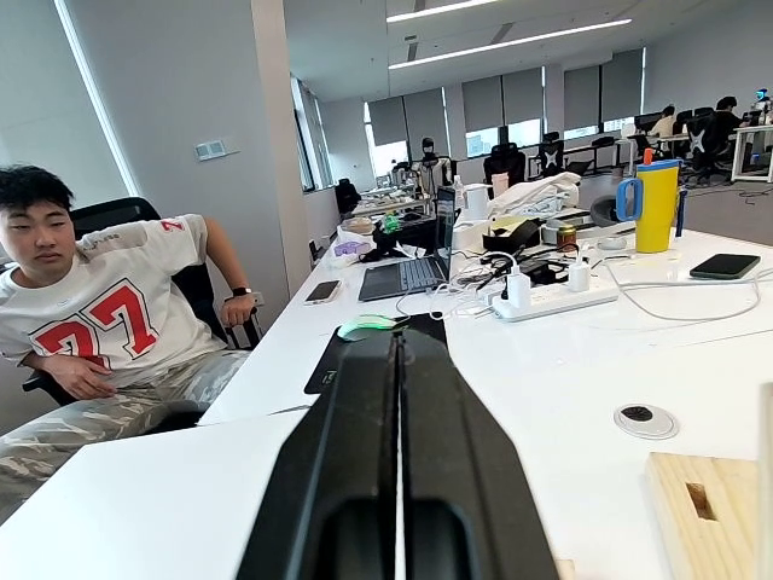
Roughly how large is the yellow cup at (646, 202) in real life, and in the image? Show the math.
True span ≈ 20.2 cm
Edges: (645, 252), (648, 165)
Apparent span = √((648 − 645)² + (252 − 165)²) = 87 px
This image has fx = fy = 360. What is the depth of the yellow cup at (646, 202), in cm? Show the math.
Distance = focal length × true span ÷ apparent span = 360 × 20.2 ÷ 87 = 83.6 cm
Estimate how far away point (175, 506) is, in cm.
40.5
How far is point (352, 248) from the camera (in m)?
1.442
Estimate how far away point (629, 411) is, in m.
0.411
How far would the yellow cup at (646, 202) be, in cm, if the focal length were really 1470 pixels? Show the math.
Distance = focal length × true span ÷ apparent span = 1470 × 20.2 ÷ 87 = 341.3 cm
